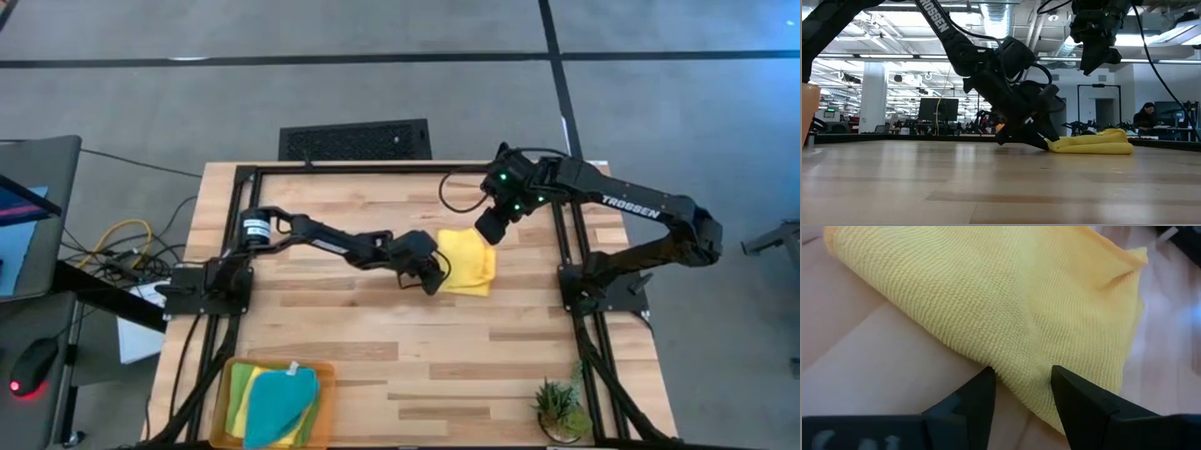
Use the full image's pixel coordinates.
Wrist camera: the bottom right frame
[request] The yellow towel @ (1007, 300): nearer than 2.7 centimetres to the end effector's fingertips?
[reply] No
